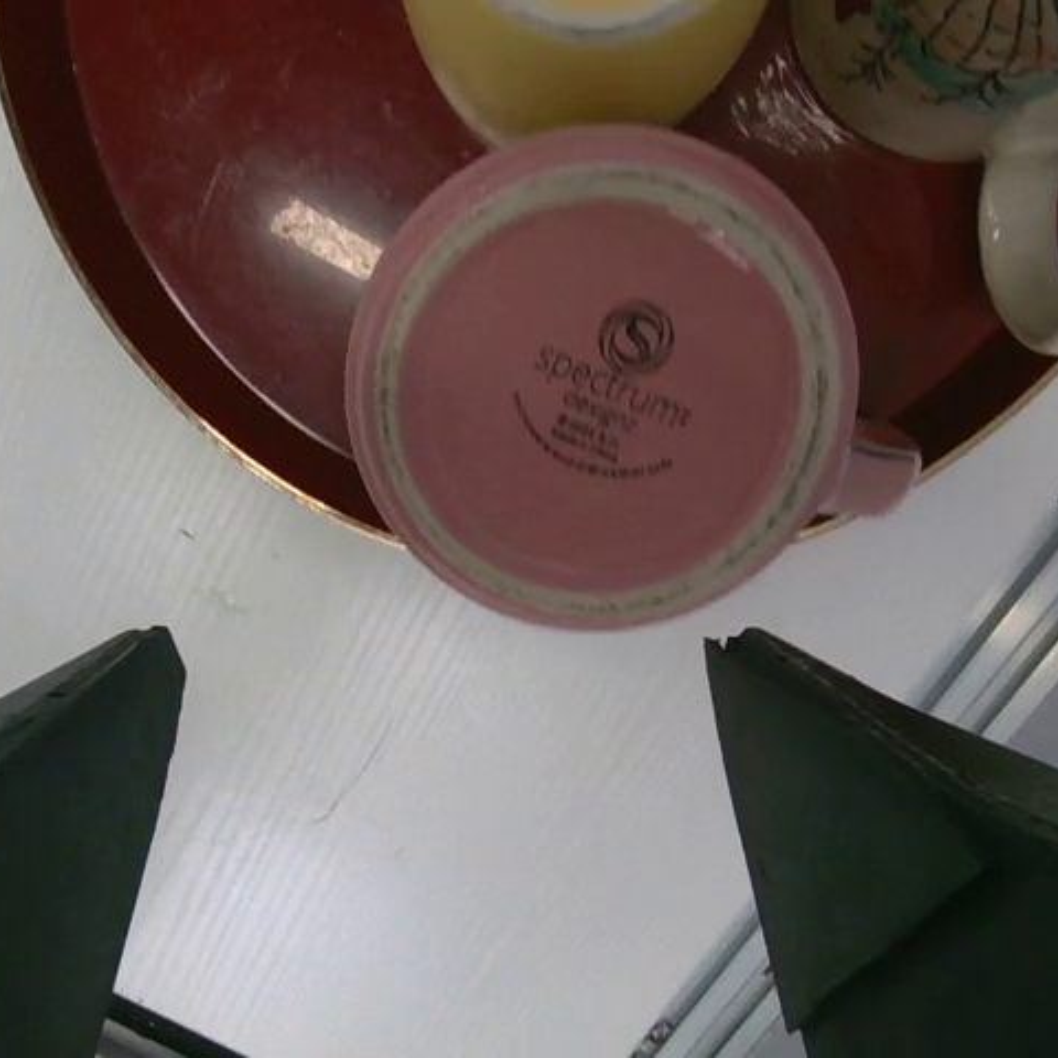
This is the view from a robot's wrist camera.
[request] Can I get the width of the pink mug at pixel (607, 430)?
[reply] 8.3 cm, roughly.
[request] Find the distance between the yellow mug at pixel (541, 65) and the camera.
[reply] Roughly 16.3 cm from the viewpoint.
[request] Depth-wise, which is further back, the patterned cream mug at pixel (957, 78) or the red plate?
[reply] The more distant is the red plate.
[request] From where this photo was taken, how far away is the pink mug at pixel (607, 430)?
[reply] I'd estimate 16.1 cm.
